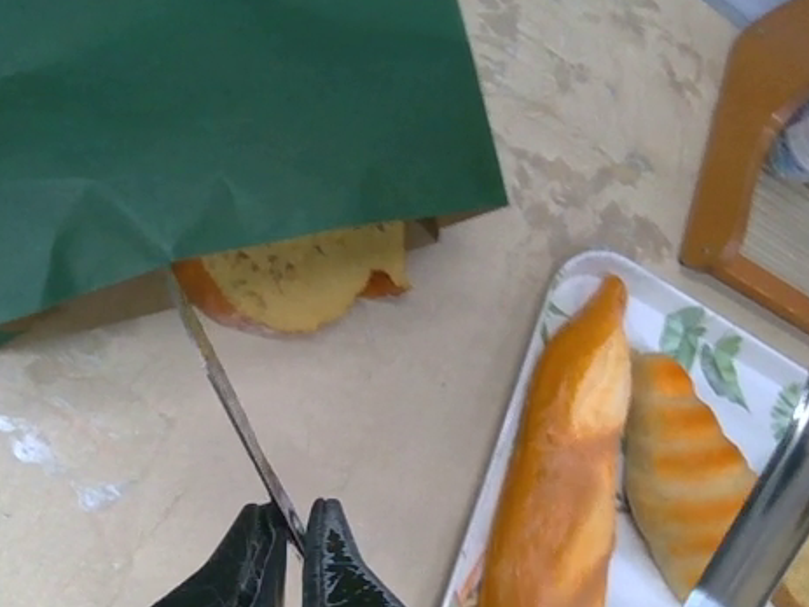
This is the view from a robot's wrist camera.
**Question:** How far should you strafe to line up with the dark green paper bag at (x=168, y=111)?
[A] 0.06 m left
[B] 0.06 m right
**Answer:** [A]

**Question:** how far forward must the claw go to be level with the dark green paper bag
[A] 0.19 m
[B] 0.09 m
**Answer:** [A]

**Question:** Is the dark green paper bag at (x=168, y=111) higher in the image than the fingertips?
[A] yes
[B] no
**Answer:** [A]

